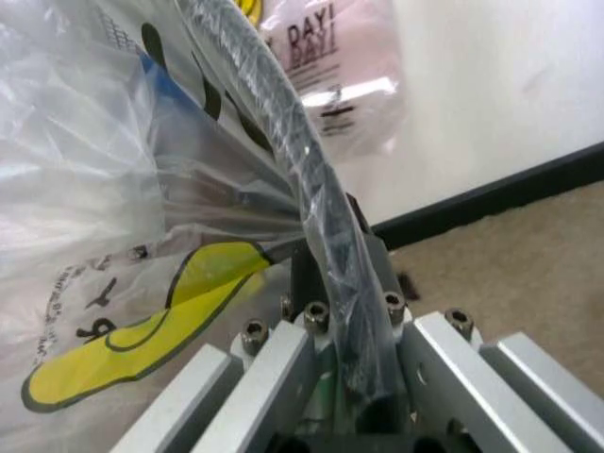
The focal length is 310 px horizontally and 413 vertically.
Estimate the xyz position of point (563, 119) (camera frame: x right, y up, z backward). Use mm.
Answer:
(350, 107, -399)

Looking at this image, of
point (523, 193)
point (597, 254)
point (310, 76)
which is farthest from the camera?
point (523, 193)

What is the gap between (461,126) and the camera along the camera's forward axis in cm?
40.5

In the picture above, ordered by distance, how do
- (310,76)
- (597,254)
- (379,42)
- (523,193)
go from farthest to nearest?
(523,193) > (597,254) > (310,76) > (379,42)

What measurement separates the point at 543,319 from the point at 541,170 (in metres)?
0.165

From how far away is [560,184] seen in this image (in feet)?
1.450

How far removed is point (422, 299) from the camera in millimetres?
454

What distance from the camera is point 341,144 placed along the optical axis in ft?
1.164

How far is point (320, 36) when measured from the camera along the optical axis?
11.71 inches

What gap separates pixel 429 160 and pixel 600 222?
23.5 centimetres

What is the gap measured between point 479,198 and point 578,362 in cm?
19.3

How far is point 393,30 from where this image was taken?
0.275 meters

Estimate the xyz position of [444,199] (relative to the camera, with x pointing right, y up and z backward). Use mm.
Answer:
(223, 33, -468)

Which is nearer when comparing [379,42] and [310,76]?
[379,42]

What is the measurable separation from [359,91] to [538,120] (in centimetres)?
26.9

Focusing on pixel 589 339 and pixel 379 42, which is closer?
pixel 379 42

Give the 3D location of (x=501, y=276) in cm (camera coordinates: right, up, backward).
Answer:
(28.4, -5.1, -42.5)

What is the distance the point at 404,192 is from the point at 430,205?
49mm

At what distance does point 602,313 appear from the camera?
0.360 m

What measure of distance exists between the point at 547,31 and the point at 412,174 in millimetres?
189

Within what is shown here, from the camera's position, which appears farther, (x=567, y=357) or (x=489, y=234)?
(x=489, y=234)

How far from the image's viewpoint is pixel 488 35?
0.346 metres

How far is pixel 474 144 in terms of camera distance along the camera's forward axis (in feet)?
1.375
